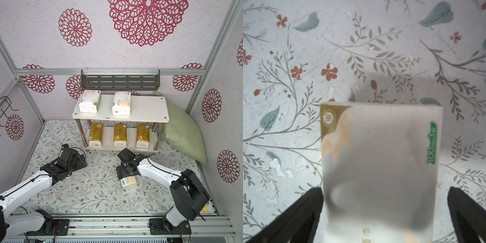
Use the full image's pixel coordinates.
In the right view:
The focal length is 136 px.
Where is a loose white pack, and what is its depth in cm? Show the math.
Position in the image: (381, 147)
Opposite edges: (322, 172), (437, 172)
Size in pixels = 437 − 322 = 115 px
Real size ≈ 8.0 cm
Distance = focal length × real size / size in pixels = 136 × 8.0 / 115 = 9.5 cm
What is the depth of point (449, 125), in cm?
14.7
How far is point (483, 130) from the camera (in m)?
0.146
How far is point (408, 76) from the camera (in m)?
0.143
